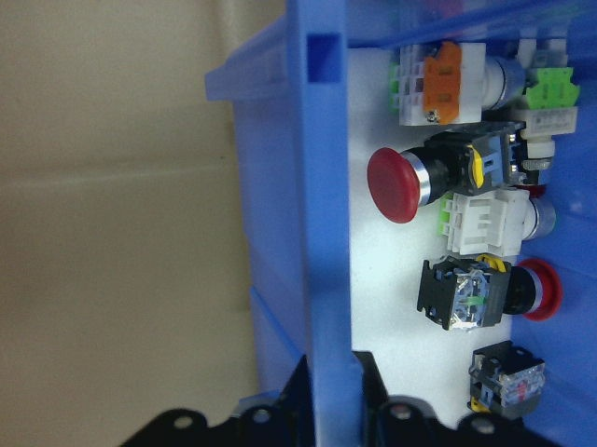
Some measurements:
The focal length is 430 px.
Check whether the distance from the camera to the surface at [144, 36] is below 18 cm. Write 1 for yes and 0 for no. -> 0
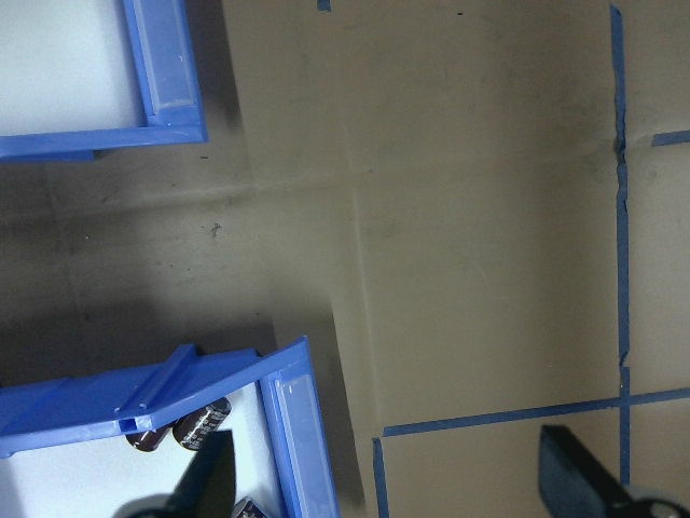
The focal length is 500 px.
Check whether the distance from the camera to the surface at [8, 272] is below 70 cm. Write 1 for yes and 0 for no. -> 1
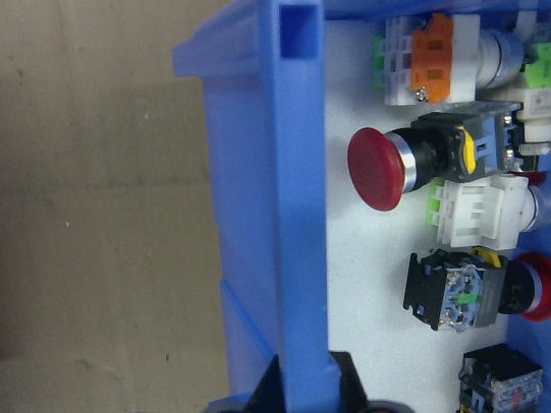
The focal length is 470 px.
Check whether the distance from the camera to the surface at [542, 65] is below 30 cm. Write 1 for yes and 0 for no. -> 1
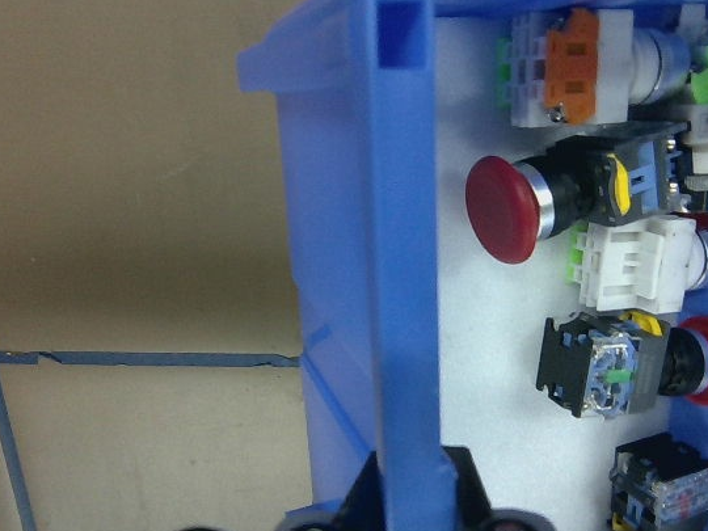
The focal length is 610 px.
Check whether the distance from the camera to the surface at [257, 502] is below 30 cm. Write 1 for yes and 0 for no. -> 0
